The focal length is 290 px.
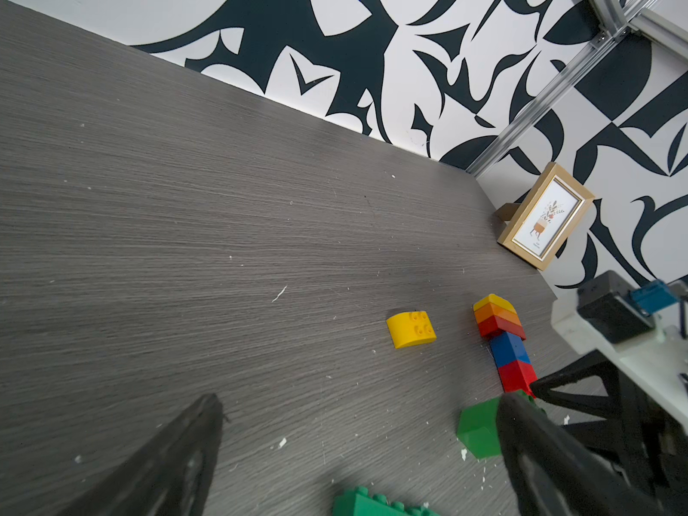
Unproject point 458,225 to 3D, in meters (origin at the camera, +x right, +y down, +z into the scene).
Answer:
(0.245, -0.067, 0.605)

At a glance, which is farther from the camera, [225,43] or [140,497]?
[225,43]

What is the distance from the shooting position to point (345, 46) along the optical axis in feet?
1.634

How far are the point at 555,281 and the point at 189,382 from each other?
86.9 cm

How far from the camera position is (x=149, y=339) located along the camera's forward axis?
0.212 m

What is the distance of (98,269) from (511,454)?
0.886ft

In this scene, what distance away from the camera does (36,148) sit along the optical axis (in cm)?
24.5

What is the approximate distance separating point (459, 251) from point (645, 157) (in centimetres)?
51.3

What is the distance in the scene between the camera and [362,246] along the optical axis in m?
0.397

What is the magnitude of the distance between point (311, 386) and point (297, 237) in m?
0.156

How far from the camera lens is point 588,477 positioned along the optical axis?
0.200 ft

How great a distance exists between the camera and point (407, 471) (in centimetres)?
25.6

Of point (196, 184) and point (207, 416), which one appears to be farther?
point (196, 184)

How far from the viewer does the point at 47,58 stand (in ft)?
0.987

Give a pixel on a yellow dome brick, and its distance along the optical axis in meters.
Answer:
(410, 330), 0.324 meters

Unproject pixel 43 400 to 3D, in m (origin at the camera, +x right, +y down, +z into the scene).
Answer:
(-0.167, 0.074, 0.171)

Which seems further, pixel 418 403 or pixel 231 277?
pixel 418 403

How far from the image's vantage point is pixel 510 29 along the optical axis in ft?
1.940
